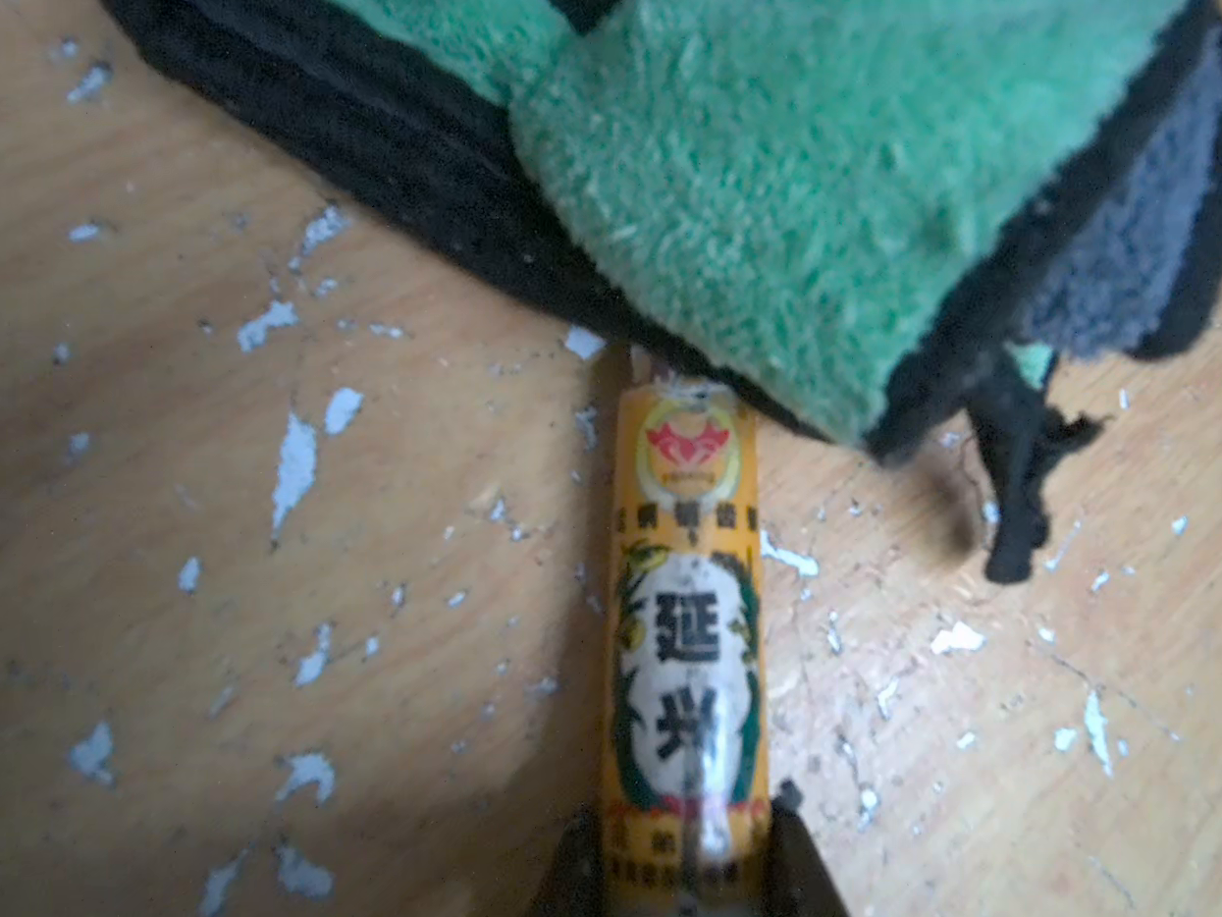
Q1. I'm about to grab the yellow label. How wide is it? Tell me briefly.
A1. Close to 19 mm.

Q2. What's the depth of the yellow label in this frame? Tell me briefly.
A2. About 80 mm.

